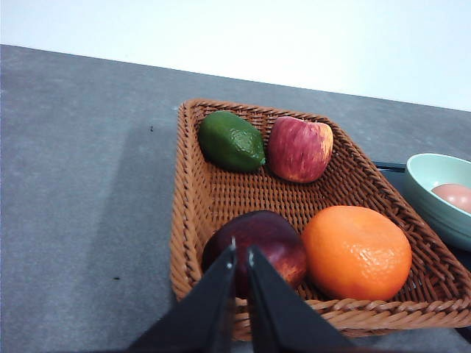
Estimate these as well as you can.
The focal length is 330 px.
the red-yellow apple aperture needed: 2.7 inches
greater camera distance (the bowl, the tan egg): The tan egg
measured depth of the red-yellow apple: 13.4 inches
